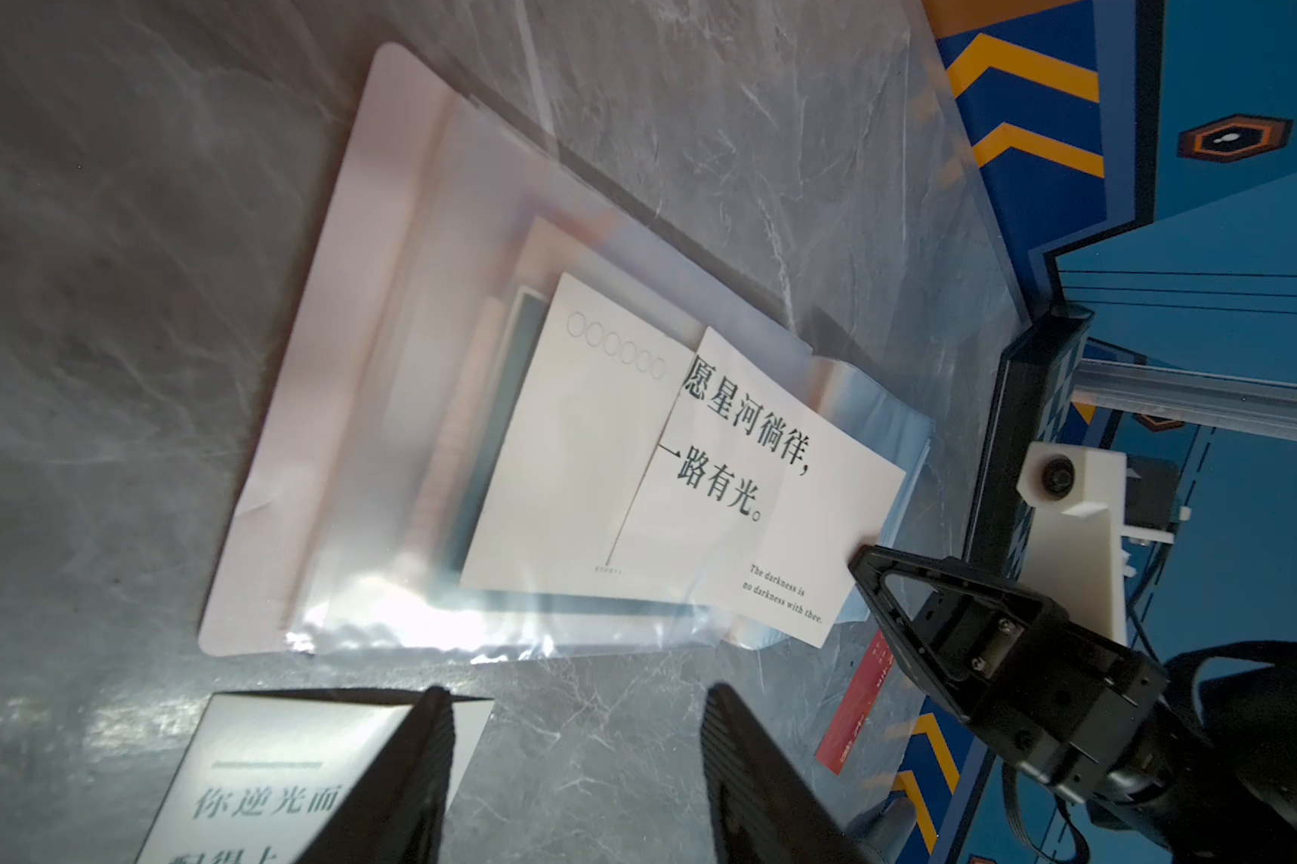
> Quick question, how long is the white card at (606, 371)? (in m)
0.091
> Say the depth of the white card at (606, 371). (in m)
0.162
